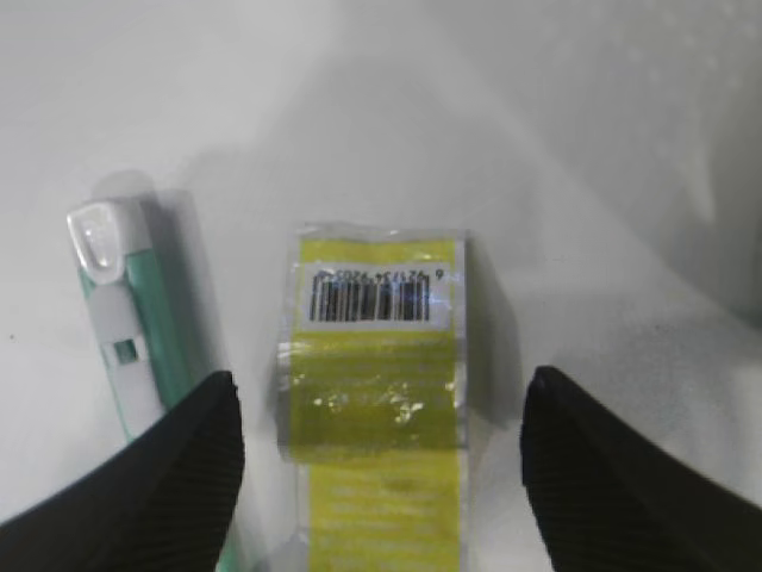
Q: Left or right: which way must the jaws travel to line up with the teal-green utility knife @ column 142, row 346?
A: left
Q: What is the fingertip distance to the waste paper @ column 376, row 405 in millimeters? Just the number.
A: 6
